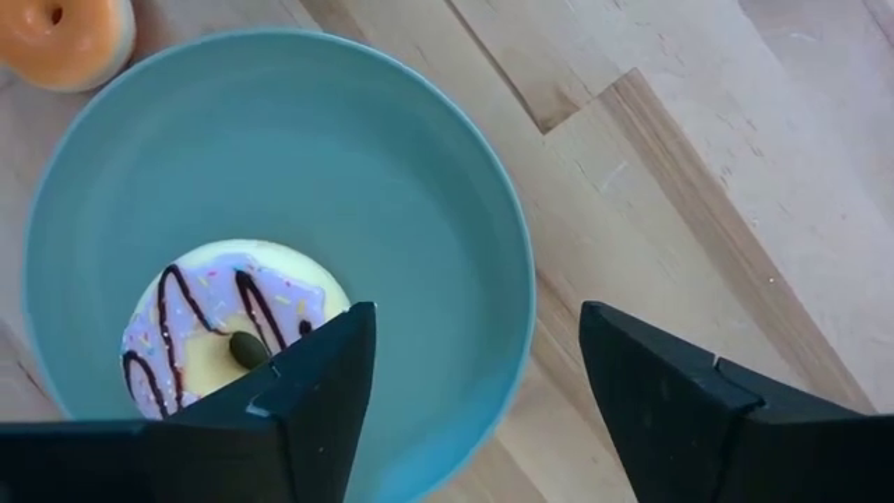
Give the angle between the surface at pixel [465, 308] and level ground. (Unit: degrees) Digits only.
11
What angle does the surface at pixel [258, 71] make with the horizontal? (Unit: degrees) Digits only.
40
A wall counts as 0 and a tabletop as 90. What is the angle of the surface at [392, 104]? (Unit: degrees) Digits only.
57
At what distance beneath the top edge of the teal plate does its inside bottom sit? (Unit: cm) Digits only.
1.7
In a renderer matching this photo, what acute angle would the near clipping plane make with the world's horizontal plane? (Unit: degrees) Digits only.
6
